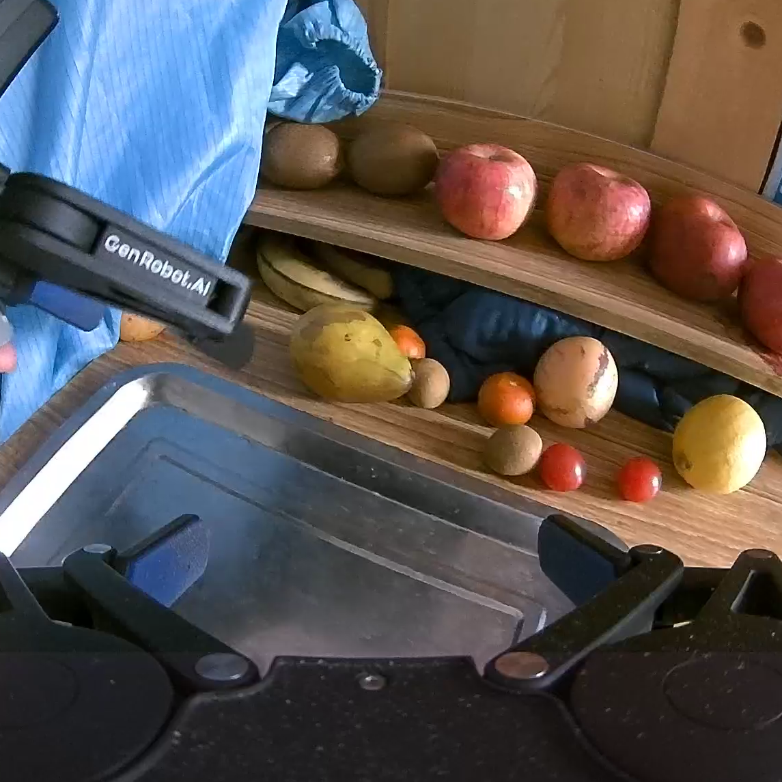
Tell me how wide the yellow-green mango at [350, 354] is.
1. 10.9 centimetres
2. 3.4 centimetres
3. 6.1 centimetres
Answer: 3
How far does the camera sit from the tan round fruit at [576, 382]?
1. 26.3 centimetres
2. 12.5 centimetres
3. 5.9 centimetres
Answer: 1
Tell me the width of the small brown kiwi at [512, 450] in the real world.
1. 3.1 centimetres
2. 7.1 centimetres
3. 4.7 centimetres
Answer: 1
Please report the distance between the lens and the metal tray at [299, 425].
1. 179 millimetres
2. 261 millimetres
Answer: 2
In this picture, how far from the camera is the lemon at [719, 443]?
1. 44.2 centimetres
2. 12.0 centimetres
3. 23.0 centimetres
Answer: 3
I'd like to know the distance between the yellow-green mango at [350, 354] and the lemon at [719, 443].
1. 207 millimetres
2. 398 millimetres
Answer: 1
